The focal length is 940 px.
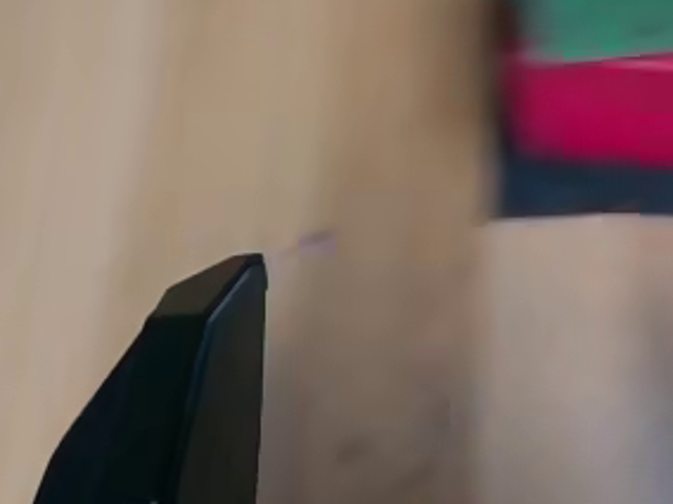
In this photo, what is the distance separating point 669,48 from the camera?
14.2 cm

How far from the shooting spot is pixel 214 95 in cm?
21.3

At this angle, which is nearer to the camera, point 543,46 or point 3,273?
point 543,46

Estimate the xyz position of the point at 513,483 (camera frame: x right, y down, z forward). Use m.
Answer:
(0.033, 0.042, 0.171)

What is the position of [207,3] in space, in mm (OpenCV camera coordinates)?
(-29, -58, 221)

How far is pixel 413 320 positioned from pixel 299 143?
0.05 metres

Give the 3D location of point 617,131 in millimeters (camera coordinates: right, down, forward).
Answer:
(53, -23, 171)

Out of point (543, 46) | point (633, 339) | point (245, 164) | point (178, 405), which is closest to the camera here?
point (178, 405)

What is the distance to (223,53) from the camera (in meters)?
0.22

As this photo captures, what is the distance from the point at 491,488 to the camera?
171 mm

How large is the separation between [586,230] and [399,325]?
41 mm

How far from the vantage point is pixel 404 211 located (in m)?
0.19

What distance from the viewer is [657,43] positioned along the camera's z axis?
14.0 cm

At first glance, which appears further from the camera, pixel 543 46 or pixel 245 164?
pixel 245 164

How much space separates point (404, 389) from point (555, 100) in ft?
0.20

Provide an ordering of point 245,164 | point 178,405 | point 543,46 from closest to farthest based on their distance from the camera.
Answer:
point 178,405 < point 543,46 < point 245,164

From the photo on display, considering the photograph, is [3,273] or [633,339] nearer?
[633,339]

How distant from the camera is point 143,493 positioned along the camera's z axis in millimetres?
79

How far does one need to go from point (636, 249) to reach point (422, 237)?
4.2 cm

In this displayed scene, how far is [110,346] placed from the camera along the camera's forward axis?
0.651 ft

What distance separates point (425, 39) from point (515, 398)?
81 millimetres

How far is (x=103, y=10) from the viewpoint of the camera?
0.747 feet
